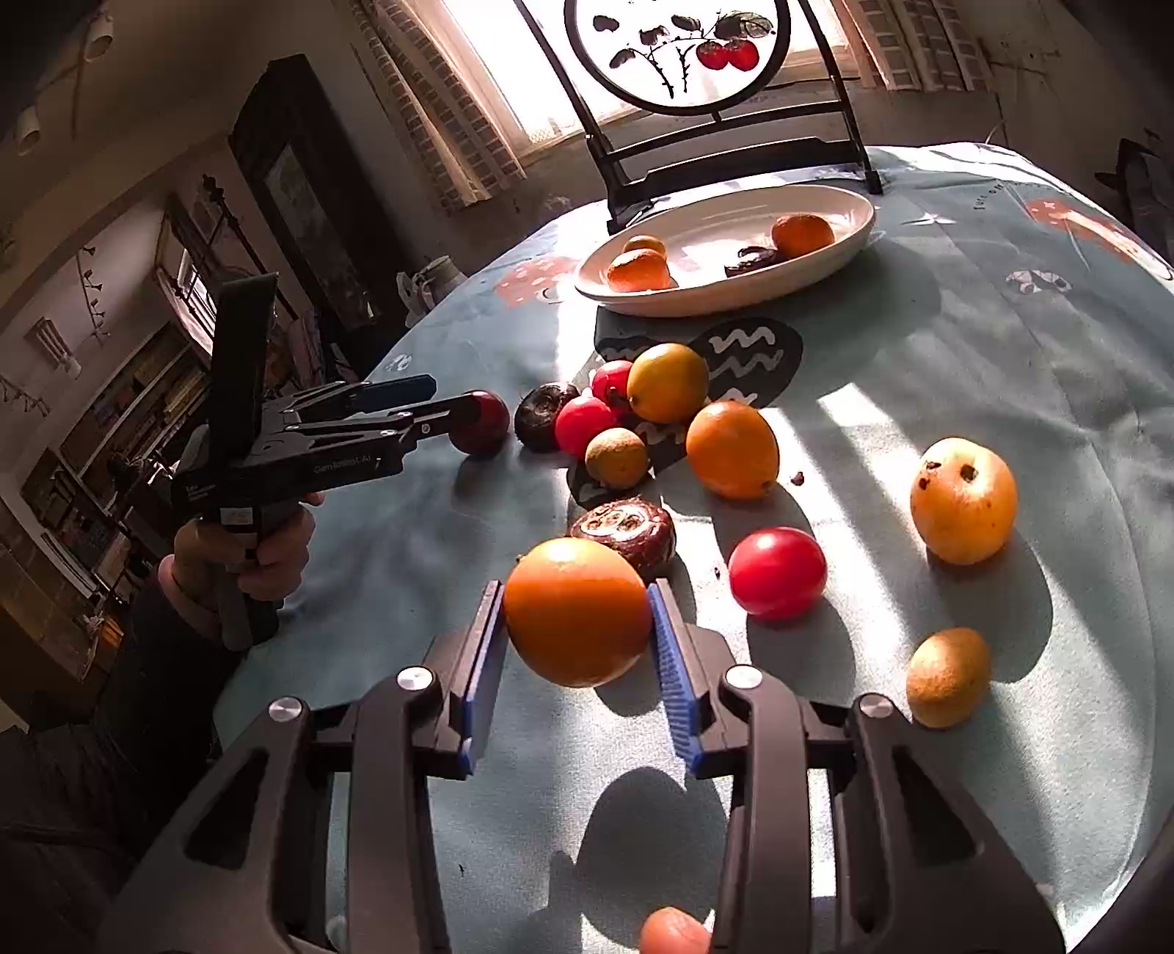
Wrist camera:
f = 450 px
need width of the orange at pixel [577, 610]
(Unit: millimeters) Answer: 36
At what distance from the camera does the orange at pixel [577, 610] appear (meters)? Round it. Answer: 0.10
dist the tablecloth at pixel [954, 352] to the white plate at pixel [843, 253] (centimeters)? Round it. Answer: 10
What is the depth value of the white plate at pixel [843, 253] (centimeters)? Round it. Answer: 22
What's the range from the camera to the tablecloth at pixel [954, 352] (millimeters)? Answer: 159
